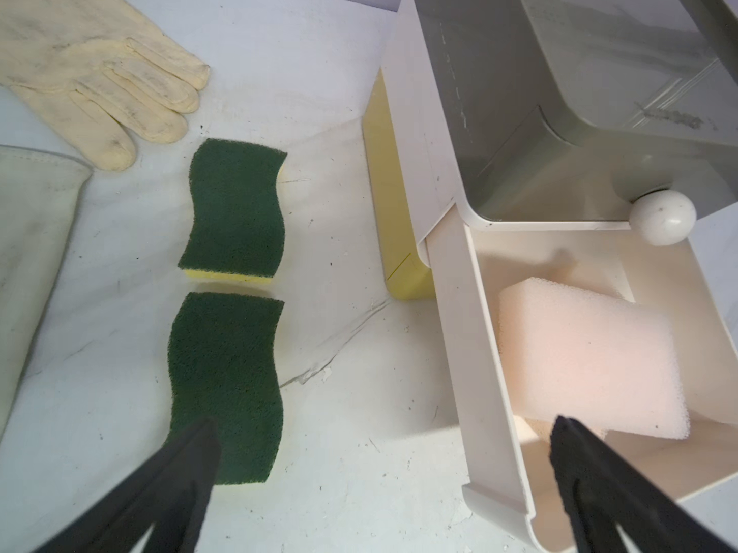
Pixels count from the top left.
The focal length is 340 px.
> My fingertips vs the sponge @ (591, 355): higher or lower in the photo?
lower
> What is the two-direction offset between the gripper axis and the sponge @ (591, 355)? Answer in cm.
11.5 centimetres to the right, then 5.2 centimetres down
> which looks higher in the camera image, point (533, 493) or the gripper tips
the gripper tips
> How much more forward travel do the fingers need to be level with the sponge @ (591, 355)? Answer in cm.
8.4 centimetres
